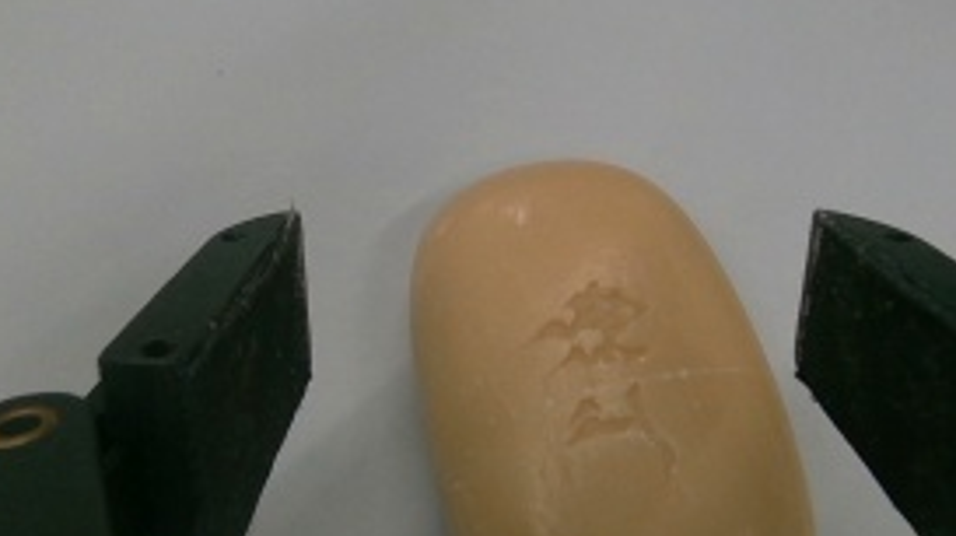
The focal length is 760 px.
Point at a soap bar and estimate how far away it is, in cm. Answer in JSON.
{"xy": [614, 453], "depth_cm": 11.6}
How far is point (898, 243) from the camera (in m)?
0.089
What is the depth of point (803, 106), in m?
0.177
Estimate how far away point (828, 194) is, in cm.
16.5
